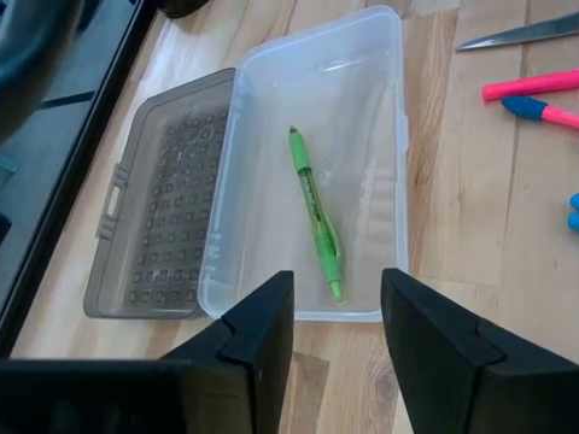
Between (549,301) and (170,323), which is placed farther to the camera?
(170,323)

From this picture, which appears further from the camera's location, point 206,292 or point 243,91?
point 243,91

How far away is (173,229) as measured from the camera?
1.126ft

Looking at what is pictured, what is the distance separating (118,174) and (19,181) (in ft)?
8.759

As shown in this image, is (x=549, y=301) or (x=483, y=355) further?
(x=549, y=301)

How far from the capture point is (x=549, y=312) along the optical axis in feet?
0.609

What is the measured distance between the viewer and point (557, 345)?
0.179 m

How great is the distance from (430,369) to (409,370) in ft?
0.035

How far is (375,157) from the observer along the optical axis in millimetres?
268

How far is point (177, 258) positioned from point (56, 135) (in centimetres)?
265.5

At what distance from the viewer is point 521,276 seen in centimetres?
19.8

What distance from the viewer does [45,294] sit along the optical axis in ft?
1.367

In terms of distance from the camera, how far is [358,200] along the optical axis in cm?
26.2

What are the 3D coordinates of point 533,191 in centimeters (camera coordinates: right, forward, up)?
(13.5, 21.0, 1.4)

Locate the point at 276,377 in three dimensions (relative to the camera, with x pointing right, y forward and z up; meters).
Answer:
(-0.003, 0.079, -0.033)

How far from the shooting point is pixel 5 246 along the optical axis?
2300 mm

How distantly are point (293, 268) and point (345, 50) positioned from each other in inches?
6.83

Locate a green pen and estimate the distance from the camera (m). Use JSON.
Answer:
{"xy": [316, 220], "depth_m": 0.262}
